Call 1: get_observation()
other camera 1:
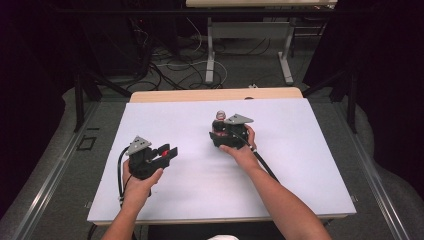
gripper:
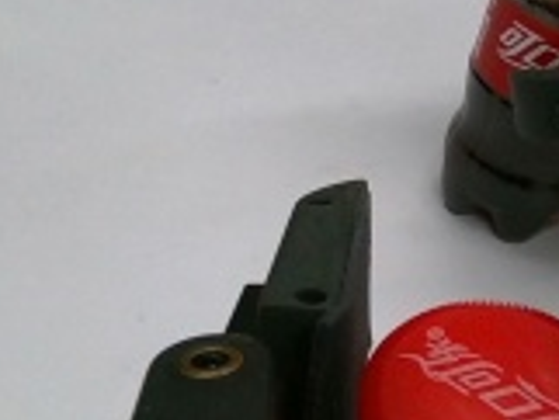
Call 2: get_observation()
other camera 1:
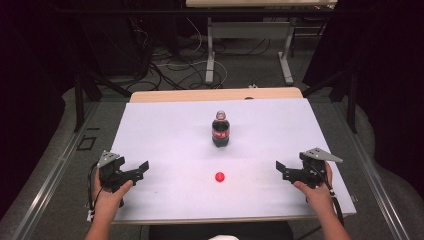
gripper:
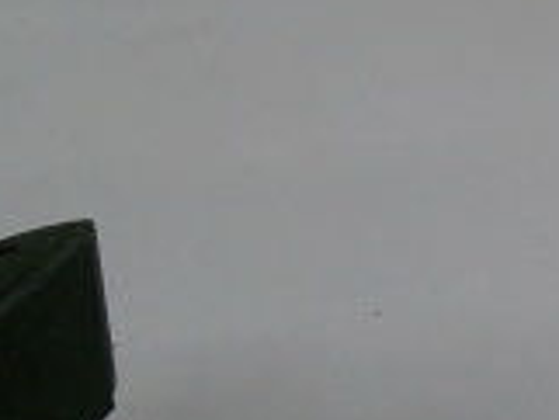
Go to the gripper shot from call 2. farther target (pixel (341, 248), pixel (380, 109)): pixel (380, 109)
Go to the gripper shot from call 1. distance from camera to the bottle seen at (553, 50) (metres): 0.239
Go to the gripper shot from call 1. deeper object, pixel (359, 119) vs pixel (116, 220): pixel (359, 119)
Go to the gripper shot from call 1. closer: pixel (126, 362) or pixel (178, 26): pixel (126, 362)
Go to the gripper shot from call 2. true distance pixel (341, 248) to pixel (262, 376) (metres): 0.041
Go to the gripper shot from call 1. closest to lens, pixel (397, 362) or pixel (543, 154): pixel (397, 362)
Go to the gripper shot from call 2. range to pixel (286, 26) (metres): 0.250
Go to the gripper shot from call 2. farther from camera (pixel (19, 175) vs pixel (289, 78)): pixel (289, 78)
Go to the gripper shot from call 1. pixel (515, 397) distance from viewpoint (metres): 0.080
